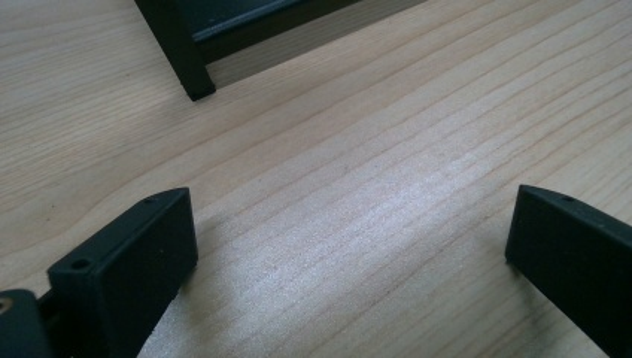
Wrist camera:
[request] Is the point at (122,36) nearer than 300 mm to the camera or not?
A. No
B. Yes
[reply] B
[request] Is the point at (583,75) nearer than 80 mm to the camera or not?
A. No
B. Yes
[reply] A
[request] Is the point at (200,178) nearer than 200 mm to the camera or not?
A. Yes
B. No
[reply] A
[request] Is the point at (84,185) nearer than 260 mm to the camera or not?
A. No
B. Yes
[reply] B
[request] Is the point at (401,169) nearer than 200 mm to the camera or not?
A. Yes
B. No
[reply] A
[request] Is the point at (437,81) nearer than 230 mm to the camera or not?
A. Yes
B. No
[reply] A
